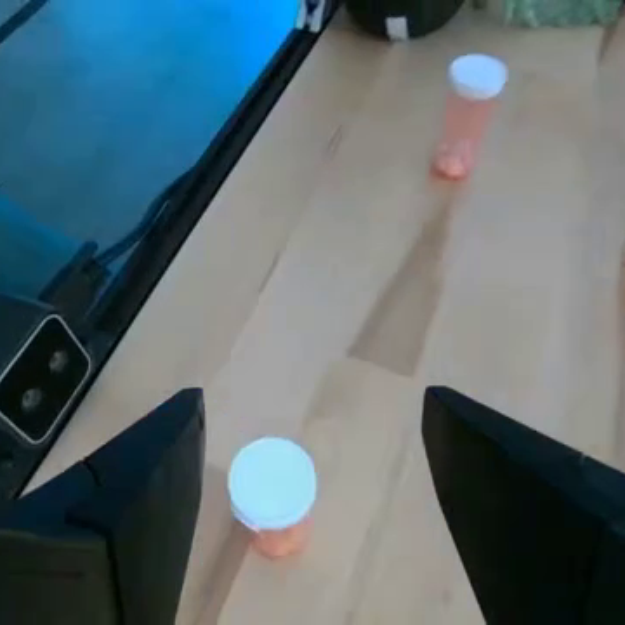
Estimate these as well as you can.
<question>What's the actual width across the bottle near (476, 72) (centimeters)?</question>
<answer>~2.3 cm.</answer>
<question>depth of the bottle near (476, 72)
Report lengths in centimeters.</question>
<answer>~27.2 cm.</answer>
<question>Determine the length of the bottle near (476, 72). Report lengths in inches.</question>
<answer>~2.5 in.</answer>
